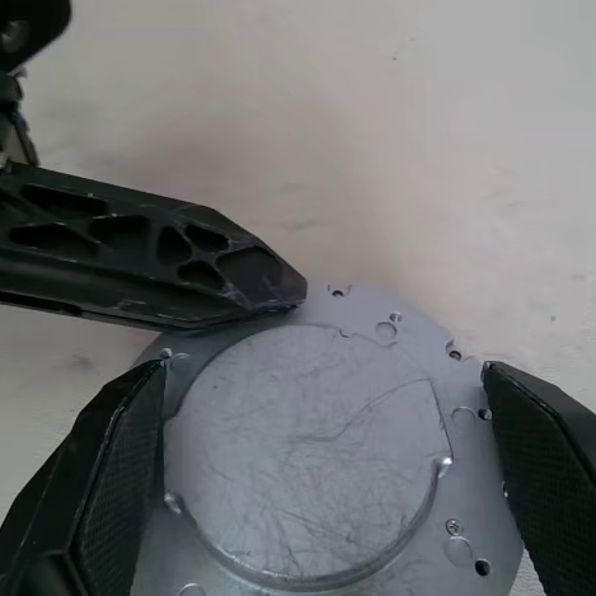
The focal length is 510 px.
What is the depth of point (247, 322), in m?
0.113
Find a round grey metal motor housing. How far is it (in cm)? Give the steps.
Position in the image: (333, 473)
Opposite edges: (164, 447), (494, 447)
Apparent size = 494 - 164 = 330 px
Physical size ~ 6.3 cm
Depth = focal length * physical size / apparent size = 510 * 6.3 / 330 = 9.7 cm
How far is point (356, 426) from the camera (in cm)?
9.6
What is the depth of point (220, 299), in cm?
10.3
